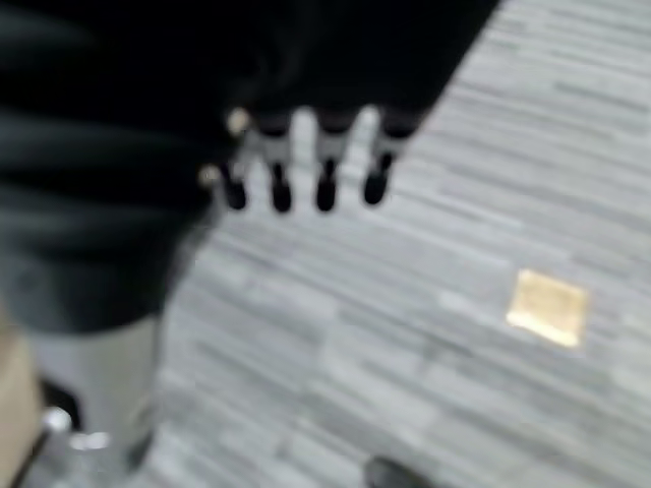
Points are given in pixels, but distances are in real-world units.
### How much distance lies between point (646, 413) and point (397, 138), point to point? A rough figure will do. Reply in plain English.
It comes to 644 mm.

### How much distance lies between point (161, 133) and point (106, 459), point to point? A rough figure will do. Reply in plain English.
It comes to 165 mm.

### How much distance lies between point (617, 167) and point (644, 401), point to point? A rough figure will do. Reply in plain English.
It comes to 426 mm.

### I'd like the distance from the camera to point (161, 133). A rough figure will do. Reply in plain English.
61 mm.

### I'm trying to figure out how much farther back point (644, 401) is than point (397, 138). Any idea? A rough figure will do. Reply in plain English.
That's about 361 mm.

### In this picture, how far from the camera is point (625, 55)? A rough figure will do. Reply in plain English.
It's roughly 713 mm from the lens.

### How far away from the viewer does point (106, 459) sit? A rough figure will do. Reply in plain English.
Roughly 153 mm from the viewpoint.

